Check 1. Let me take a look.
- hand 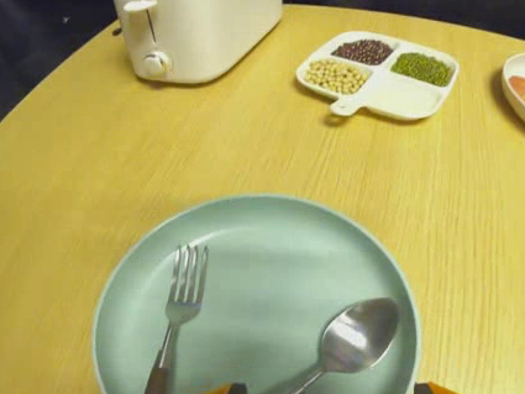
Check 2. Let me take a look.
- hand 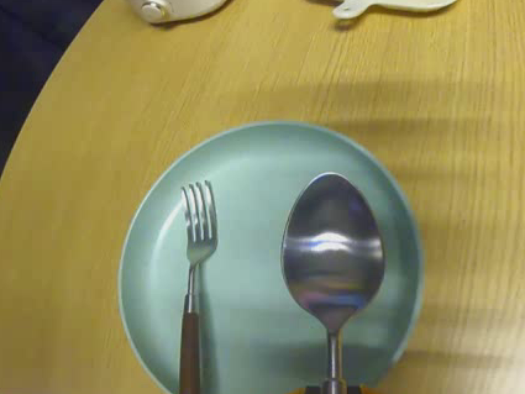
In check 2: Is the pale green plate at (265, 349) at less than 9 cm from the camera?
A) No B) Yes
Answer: A)
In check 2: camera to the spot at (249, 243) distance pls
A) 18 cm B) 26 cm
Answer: B)
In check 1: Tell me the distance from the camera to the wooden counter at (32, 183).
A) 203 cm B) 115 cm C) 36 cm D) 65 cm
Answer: C)
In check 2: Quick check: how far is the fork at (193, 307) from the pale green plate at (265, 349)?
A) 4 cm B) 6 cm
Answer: B)
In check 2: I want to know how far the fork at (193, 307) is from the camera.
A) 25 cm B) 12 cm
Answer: A)
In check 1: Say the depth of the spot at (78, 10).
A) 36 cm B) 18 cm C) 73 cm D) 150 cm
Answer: C)
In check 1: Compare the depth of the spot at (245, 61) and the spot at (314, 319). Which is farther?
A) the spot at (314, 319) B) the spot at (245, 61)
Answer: B)
